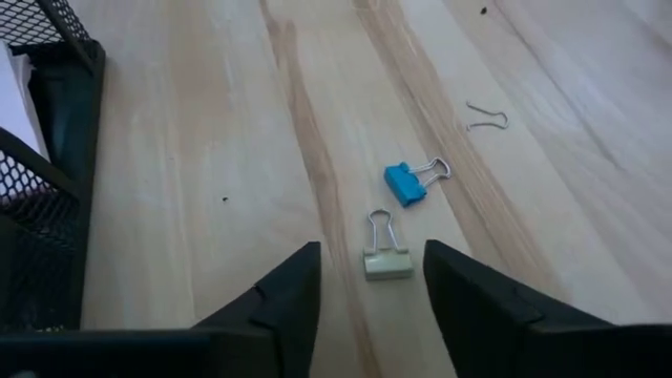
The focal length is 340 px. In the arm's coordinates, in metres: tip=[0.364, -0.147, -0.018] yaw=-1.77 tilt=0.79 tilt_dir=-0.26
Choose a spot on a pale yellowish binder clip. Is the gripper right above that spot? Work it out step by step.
Pale yellowish binder clip: at (387, 257)
Spot straight below the gripper: (370, 252)
Error right in the image ≈ 0.005 m
Error up in the image ≈ -0.002 m
Image right, in the arm's axes = (cos(yaw), sin(yaw)) = (cos(-1.77), sin(-1.77)) = (-0.198, -0.980)
Image up, in the arm's axes = (-sin(yaw), cos(yaw)) = (0.980, -0.198)
Move = error right * image right + error up * image up = 0.005 * (-0.198, -0.980) + (-0.002) * (0.980, -0.198) = (-0.003, -0.005) m
Target = tip + move = (0.364, -0.147) + (-0.003, -0.005) = (0.361, -0.152) m
Length of the move = sqrt((-0.003)^2 + (-0.005)^2) = 0.006 m
Lined up (within 0.02 m)? 0.006 < 0.02, so yes
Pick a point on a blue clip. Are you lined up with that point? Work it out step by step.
Blue clip: at (413, 181)
Spot straight below the gripper: (370, 252)
Error right in the image ≈ 0.019 m
Error up in the image ≈ 0.030 m
Image right, in the arm's axes = (cos(yaw), sin(yaw)) = (cos(-1.77), sin(-1.77)) = (-0.198, -0.980)
Image up, in the arm's axes = (-sin(yaw), cos(yaw)) = (0.980, -0.198)
Move = error right * image right + error up * image up = 0.019 * (-0.198, -0.980) + 0.030 * (0.980, -0.198) = (0.026, -0.025) m
Target = tip + move = (0.364, -0.147) + (0.026, -0.025) = (0.390, -0.172) m
Length of the move = sqrt(0.026^2 + (-0.025)^2) = 0.036 m
Lined up (within 0.02 m)? 0.036 >= 0.02, so no
